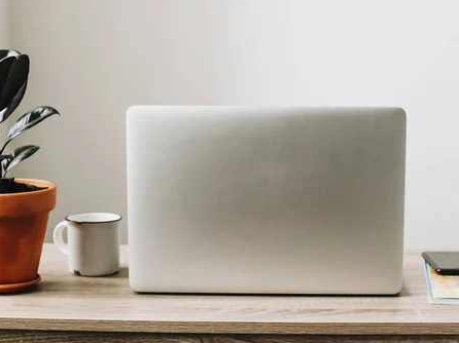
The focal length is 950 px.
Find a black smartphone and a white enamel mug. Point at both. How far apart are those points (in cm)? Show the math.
Black smartphone: pixel (451, 263), depth ≈ 125.2 cm
White enamel mug: pixel (91, 242), depth ≈ 123.1 cm
Difference across the image ≈ 47.0 cm
Depth difference = 125.2 - 123.1 = 2.1 cm
Total distance = sqrt(difference across the image^2 + depth difference^2) = sqrt(47.0^2 + 2.1^2) = 47.0 cm
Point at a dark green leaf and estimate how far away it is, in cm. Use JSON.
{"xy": [3, 82], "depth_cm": 114.1}
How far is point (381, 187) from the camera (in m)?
1.130
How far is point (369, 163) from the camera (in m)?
1.128
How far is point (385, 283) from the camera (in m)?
1.140
